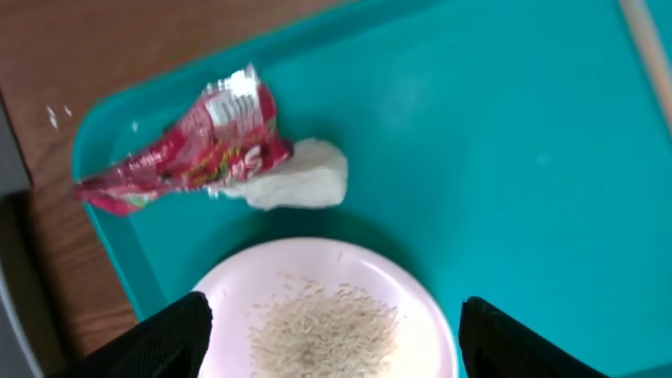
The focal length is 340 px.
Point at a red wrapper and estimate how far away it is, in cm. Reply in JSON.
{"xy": [221, 147], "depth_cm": 19.2}
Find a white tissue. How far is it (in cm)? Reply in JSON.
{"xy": [305, 184], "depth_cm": 18.6}
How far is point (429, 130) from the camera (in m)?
0.214
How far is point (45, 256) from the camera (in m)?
0.240
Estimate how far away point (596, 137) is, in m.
0.210
